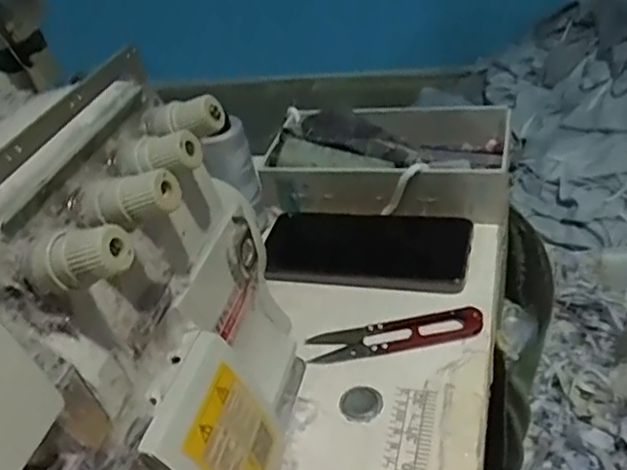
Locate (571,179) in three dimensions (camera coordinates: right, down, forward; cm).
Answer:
(73.7, -16.0, 180.4)

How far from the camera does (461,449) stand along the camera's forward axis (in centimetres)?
36.0

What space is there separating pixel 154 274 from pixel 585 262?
1.03m

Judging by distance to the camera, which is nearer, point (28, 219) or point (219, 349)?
point (28, 219)

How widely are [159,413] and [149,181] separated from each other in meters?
0.11

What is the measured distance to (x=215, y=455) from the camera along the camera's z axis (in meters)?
0.29

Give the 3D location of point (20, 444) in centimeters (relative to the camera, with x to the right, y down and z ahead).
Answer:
(-8.9, 6.4, 19.2)

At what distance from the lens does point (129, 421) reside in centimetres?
25.9

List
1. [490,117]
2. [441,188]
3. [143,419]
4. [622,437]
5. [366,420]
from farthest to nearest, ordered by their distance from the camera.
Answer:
1. [622,437]
2. [490,117]
3. [441,188]
4. [366,420]
5. [143,419]

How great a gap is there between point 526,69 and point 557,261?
1.52 meters

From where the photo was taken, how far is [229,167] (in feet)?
1.69

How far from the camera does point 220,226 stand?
35.0 cm

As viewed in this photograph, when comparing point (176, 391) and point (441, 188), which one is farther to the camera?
point (441, 188)

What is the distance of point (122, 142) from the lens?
10.83 inches

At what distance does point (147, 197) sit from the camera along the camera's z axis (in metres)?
0.23

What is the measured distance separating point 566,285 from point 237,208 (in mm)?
876

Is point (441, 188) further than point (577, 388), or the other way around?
point (577, 388)

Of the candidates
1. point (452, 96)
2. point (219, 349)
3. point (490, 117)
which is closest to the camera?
point (219, 349)

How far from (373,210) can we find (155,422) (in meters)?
0.31

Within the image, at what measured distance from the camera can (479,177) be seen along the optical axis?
0.50 meters

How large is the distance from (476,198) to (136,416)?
0.34 m

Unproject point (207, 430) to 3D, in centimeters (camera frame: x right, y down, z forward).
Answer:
(-4.8, 8.9, 28.6)

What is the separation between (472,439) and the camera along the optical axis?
0.36 m
